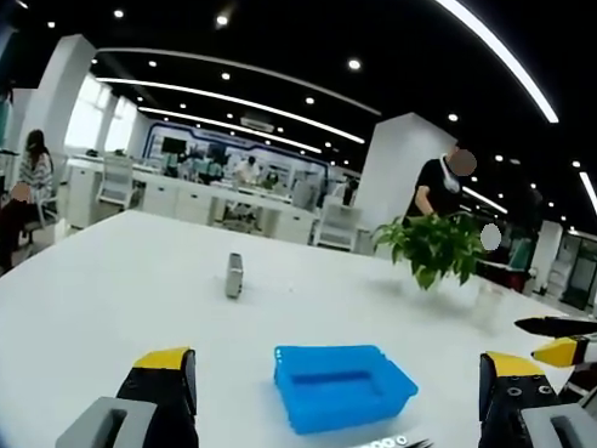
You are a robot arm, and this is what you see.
Input: Along the viewing direction, how far away is the spot at pixel [477, 255]? Answer in a sentence.
Output: The spot at pixel [477, 255] appears at a camera distance of 0.67 m.
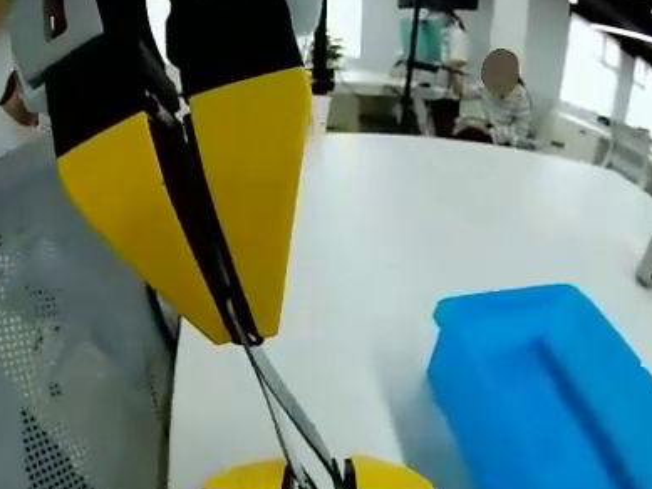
Input: Along the viewing direction, how far away is the spot at pixel [205, 456]? Answer in a sentence.
Output: The spot at pixel [205, 456] appears at a camera distance of 0.15 m.
